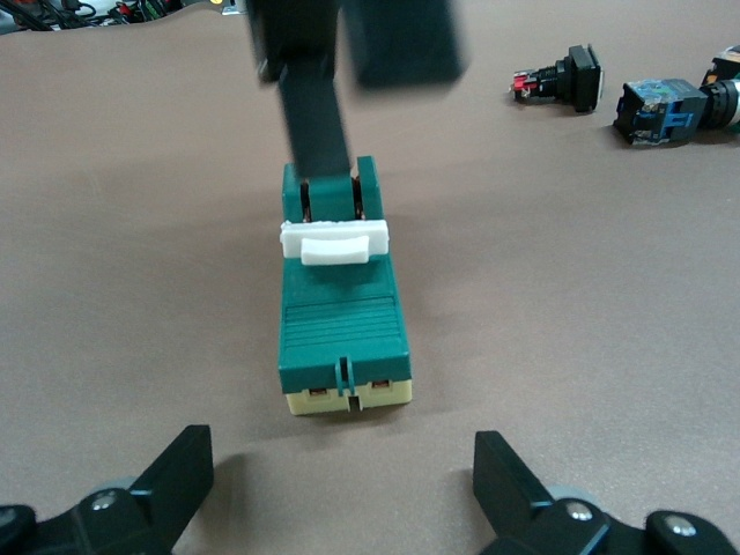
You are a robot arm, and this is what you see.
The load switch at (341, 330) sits 6.0 inches from the camera.
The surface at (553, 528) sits 3.8 inches from the camera.
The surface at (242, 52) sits 19.1 inches from the camera.
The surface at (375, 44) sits 5.0 inches from the camera.
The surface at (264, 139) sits 12.9 inches from the camera.
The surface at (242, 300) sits 8.2 inches from the camera.
